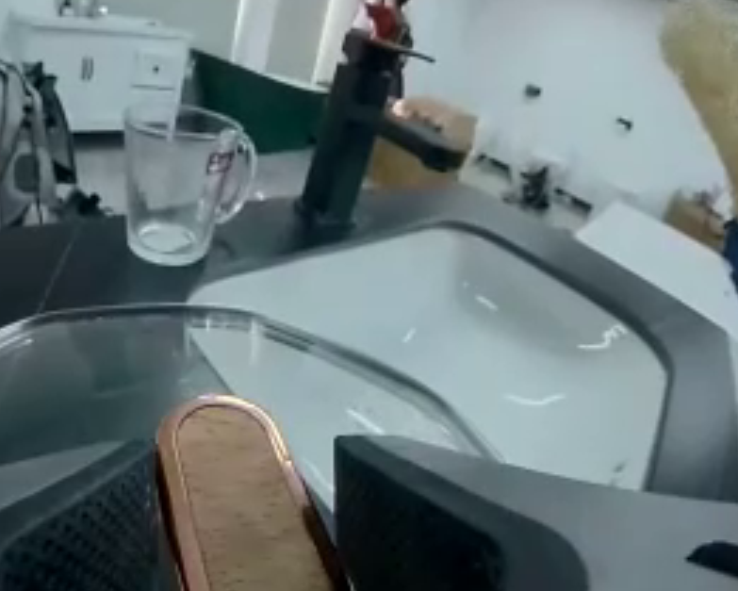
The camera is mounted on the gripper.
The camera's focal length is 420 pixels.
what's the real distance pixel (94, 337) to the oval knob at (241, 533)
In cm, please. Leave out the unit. 16
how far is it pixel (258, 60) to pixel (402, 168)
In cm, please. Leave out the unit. 150
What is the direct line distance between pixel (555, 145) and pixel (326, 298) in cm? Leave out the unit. 545
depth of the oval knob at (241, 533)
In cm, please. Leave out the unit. 8
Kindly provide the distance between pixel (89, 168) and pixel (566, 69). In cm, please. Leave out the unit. 511
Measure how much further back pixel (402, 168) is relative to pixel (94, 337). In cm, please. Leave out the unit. 298
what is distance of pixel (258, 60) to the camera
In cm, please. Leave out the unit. 313
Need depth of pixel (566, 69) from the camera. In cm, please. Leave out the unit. 462
